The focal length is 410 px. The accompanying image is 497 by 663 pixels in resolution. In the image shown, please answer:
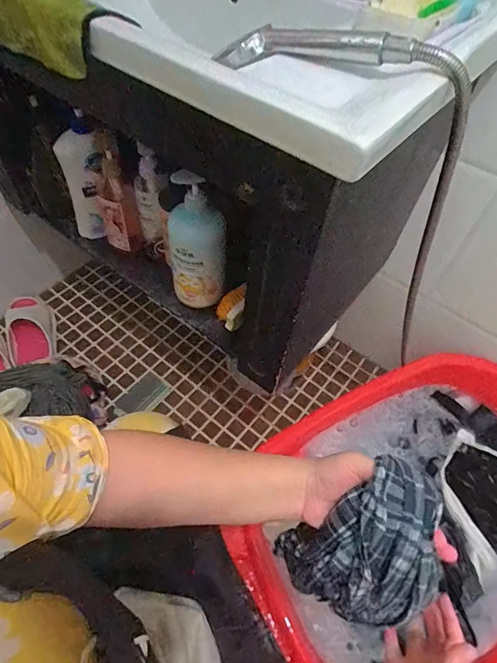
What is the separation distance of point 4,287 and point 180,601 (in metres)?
1.067

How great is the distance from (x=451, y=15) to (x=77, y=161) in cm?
59.9

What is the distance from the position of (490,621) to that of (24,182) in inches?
45.89

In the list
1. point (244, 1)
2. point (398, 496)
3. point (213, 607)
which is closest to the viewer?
point (398, 496)

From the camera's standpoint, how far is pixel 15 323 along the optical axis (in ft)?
3.595

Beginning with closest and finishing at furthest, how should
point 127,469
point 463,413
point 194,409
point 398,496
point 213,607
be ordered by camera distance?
point 398,496 < point 127,469 < point 213,607 < point 463,413 < point 194,409

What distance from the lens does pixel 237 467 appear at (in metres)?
0.401

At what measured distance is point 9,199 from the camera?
0.890 meters

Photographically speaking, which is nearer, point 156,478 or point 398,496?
point 398,496

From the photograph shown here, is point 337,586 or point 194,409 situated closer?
point 337,586

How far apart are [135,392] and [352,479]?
796 millimetres

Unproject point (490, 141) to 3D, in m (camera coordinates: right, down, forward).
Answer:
(0.387, -0.304, 0.649)

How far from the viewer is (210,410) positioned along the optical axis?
105.5 cm

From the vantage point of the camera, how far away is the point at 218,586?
54.6 centimetres

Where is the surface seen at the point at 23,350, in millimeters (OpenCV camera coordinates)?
(-629, 53, 1136)

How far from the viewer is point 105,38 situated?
15.26 inches

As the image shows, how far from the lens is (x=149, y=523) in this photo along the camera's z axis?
0.394m

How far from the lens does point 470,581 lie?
694 millimetres

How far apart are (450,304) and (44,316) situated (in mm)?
1048

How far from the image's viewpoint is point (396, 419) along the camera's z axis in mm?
868

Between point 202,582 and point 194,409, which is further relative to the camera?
point 194,409

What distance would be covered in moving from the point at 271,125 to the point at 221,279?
392 millimetres

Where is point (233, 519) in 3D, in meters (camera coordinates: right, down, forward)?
(-0.015, 0.184, 0.398)
